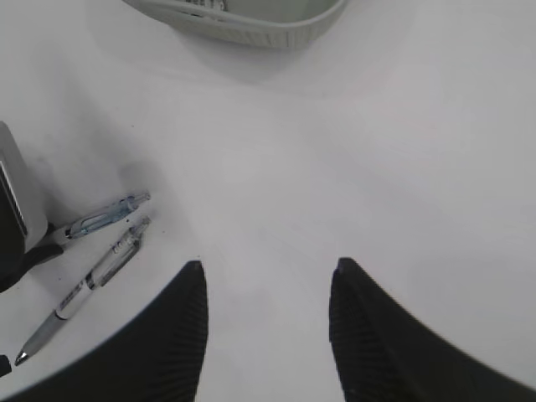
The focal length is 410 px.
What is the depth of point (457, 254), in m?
0.289
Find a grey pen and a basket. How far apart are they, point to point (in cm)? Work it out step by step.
Grey pen: at (126, 249), depth ≈ 29.8 cm
Basket: at (281, 24), depth ≈ 20.0 cm
Offset in the image plane ≈ 16.5 cm
Depth offset = 29.8 - 20.0 = 9.8 cm
Total distance = sqrt(offset in the image plane^2 + depth offset^2) = sqrt(16.5^2 + 9.8^2) = 19.2 cm
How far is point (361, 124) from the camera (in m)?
0.289
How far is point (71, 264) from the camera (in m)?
0.311
